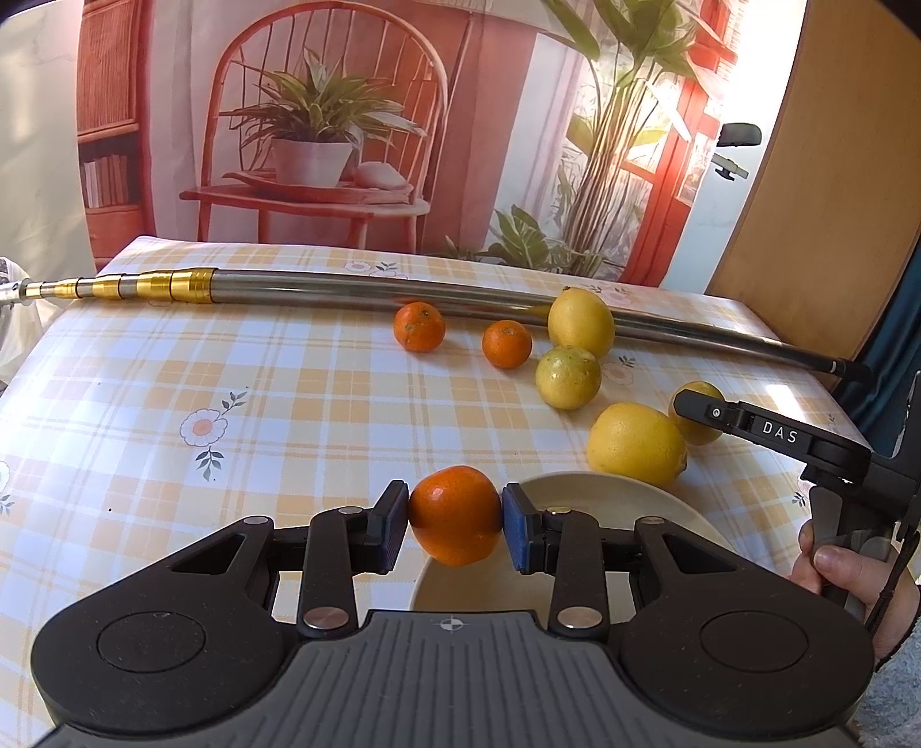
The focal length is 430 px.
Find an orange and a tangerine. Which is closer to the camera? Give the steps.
Orange: pixel (455, 510), depth ≈ 13.4 cm
Tangerine: pixel (417, 323), depth ≈ 30.3 cm
Compare the depths: 13.4 < 30.3
Answer: orange
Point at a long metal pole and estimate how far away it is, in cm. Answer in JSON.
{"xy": [196, 284], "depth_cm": 30.3}
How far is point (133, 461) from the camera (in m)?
0.198
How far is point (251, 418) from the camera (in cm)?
24.3
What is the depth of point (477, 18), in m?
0.474
